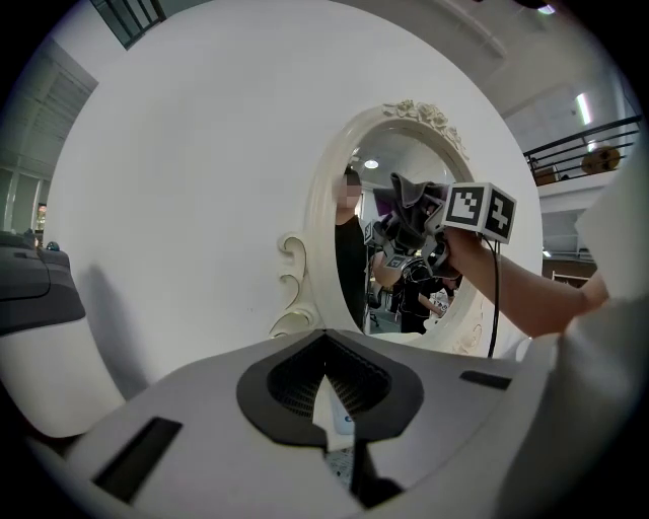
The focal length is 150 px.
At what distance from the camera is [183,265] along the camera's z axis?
0.236 meters

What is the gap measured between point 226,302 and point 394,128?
55.6 centimetres

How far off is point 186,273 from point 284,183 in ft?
0.844

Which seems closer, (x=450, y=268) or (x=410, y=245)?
(x=450, y=268)

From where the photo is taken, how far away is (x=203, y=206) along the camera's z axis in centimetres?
23.7

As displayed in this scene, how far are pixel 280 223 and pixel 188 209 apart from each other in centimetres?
19.2

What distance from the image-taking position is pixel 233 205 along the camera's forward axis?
246 mm

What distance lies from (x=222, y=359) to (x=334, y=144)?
32.8cm

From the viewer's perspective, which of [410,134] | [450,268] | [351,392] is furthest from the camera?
[410,134]

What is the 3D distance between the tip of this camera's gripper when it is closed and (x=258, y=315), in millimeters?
214

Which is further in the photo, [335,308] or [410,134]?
[410,134]

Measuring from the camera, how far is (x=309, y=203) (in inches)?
9.76

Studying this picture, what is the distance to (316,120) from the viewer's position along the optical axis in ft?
0.815

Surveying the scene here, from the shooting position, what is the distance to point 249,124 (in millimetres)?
234

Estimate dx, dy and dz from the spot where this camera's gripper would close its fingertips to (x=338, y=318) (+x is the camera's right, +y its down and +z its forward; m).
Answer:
(0.016, 0.054, 0.146)

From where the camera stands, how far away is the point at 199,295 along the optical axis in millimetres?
246

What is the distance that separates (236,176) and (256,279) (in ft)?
0.636

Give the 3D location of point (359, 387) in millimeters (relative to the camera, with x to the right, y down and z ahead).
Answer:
(20, 73, 69)

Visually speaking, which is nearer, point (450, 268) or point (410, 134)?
point (450, 268)

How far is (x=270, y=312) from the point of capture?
0.878 feet

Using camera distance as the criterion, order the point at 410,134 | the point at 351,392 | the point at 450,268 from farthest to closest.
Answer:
the point at 410,134 → the point at 450,268 → the point at 351,392

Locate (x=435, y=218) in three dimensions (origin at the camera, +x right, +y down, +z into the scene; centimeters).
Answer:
(17.4, -6.1, 20.5)

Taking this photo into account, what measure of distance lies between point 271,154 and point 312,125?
0.104 metres

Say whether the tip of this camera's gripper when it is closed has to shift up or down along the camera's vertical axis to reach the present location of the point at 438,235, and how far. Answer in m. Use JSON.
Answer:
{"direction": "up", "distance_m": 0.088}

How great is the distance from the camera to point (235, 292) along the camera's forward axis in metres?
0.258

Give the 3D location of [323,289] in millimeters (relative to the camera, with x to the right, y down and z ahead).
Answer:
(-1, 53, 250)

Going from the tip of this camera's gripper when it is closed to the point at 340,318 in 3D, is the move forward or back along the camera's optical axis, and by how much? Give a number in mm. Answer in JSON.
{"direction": "forward", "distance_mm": 147}
